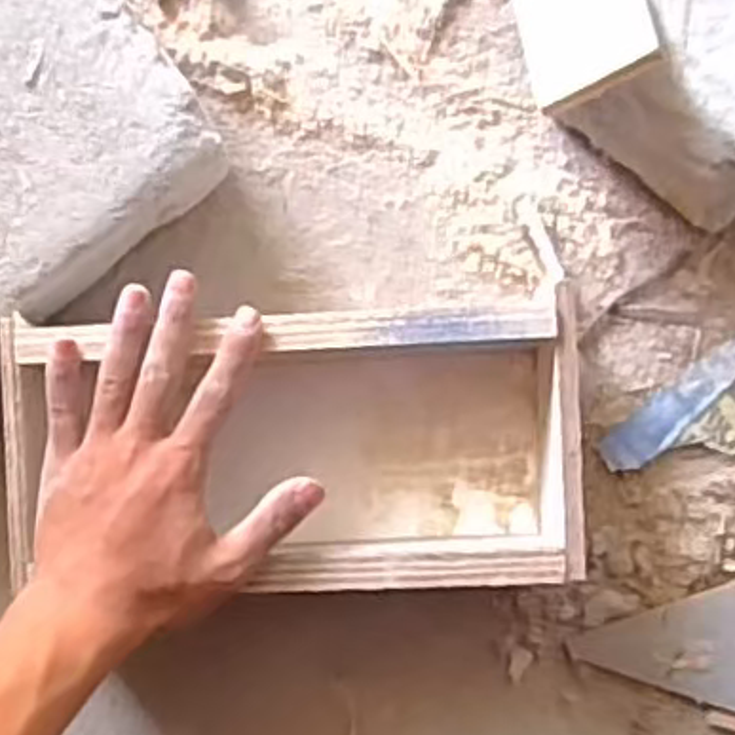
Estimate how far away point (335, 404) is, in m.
0.528
